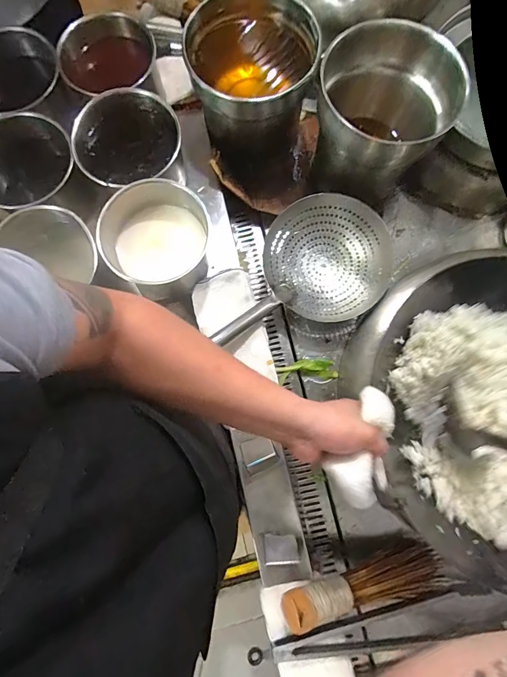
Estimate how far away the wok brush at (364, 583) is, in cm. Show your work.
Edges: (282, 613), (441, 561)
True span parallel to the image plane ≈ 27.2 cm
Apparent span = √((441 - 282)² + (613 - 561)²) = 167 px
Focal length ≈ 350 px
Distance = focal length · true span / apparent span = 350 · 27.2 / 167 = 57.0 cm
